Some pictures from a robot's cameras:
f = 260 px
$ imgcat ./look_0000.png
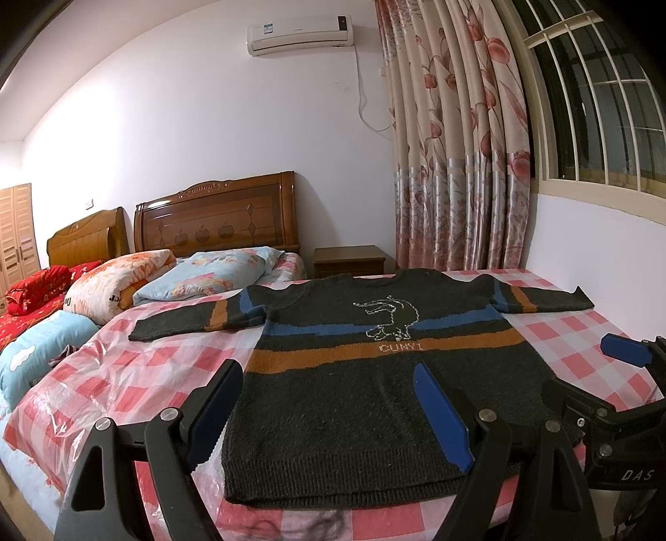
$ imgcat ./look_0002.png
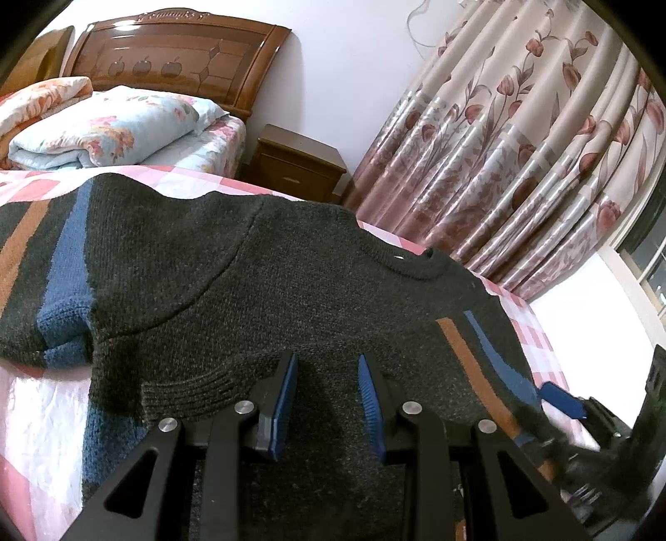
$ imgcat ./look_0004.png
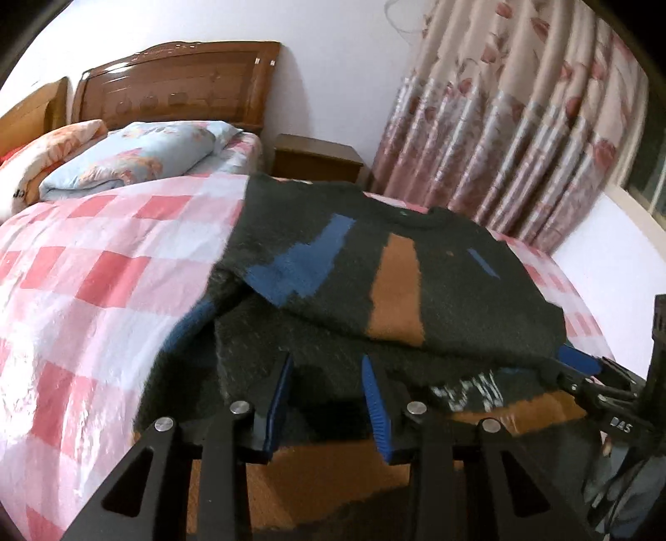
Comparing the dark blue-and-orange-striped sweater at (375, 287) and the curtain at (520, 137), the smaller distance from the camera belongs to the dark blue-and-orange-striped sweater.
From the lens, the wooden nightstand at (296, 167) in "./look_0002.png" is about 111 centimetres away.
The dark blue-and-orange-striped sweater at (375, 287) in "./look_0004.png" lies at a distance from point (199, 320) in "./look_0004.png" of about 11 centimetres.
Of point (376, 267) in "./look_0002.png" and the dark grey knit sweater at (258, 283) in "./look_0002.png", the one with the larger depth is point (376, 267) in "./look_0002.png".
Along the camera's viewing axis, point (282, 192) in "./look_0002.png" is 119 centimetres out.
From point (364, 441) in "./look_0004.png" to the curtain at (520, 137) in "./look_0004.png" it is 76 centimetres.
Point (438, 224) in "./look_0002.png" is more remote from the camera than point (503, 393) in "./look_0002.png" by 56 centimetres.
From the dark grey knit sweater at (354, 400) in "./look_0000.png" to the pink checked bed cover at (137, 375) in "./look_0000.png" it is 33 centimetres.
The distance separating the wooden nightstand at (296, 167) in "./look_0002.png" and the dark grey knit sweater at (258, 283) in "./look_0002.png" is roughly 112 centimetres.
